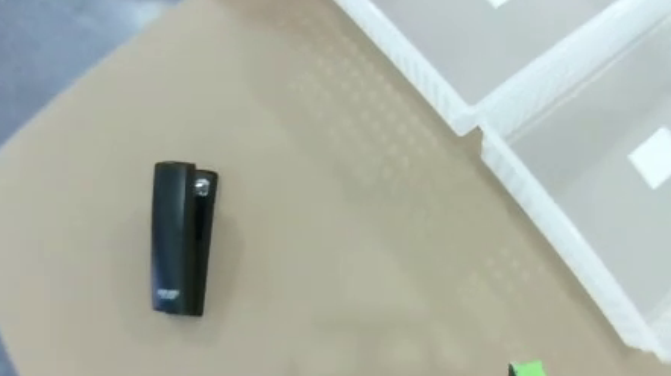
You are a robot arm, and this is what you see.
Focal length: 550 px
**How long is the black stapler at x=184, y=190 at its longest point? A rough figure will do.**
About 4 inches

